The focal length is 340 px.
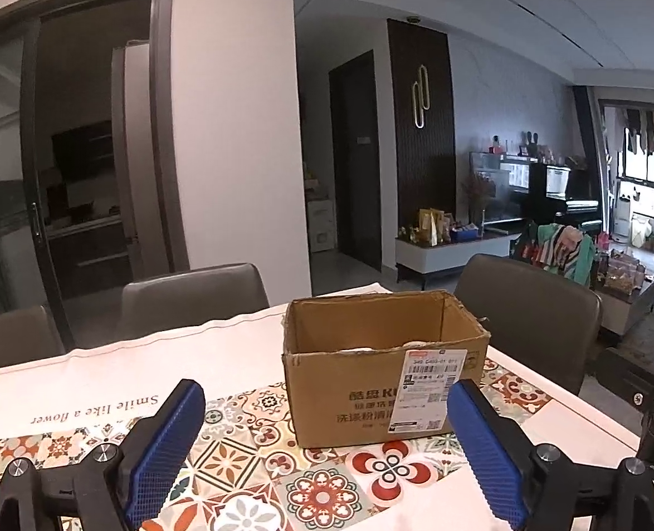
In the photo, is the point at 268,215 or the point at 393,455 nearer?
the point at 393,455

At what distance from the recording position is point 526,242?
137.3 cm

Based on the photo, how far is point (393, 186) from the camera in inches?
109.45

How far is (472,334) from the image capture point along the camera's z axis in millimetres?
381

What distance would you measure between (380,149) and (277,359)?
2605 mm

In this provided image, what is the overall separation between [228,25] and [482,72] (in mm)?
2659

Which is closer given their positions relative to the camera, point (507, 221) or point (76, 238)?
point (76, 238)

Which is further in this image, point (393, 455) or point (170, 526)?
point (393, 455)

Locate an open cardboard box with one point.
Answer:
(383, 369)

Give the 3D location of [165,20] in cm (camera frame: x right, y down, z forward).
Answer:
(-71.8, -112.4, 112.3)

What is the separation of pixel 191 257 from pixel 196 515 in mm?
1320

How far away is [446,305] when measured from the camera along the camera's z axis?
0.47 meters

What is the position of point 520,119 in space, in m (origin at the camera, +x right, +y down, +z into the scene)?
(2.137, -1.666, 3.130)

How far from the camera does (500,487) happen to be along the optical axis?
0.07m

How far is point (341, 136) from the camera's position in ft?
11.35

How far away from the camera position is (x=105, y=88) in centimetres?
254.6

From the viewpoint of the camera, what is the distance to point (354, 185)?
342.1cm

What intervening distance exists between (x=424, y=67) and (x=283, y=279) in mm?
2177
